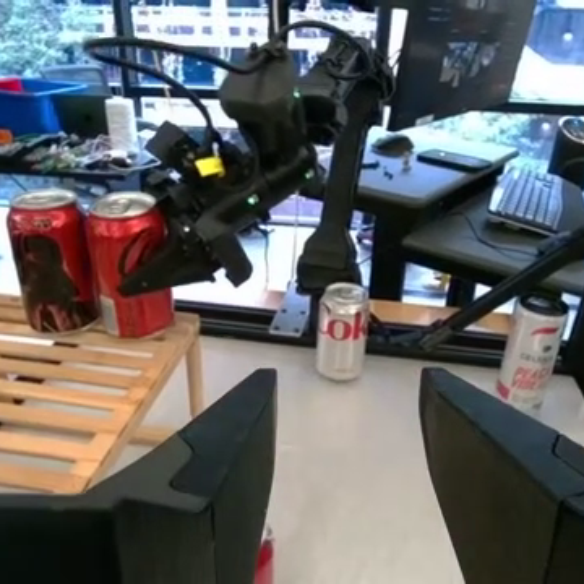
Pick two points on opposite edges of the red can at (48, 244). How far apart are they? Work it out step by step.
Physical size ≈ 12.6 cm
Opposite edges: (39, 190), (63, 332)
Size in the image = √((63 − 39)² + (332 − 190)²) = 144 px
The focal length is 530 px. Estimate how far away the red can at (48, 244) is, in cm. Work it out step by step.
Distance from the camera = focal length × physical size ÷ size in the image = 530 × 12.6 ÷ 144 = 46.4 cm
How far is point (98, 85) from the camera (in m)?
2.67
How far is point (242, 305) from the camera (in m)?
0.88
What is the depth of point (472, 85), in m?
1.12
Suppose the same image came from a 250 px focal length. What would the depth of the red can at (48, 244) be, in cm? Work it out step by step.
Distance from the camera = focal length × physical size ÷ size in the image = 250 × 12.6 ÷ 144 = 21.9 cm
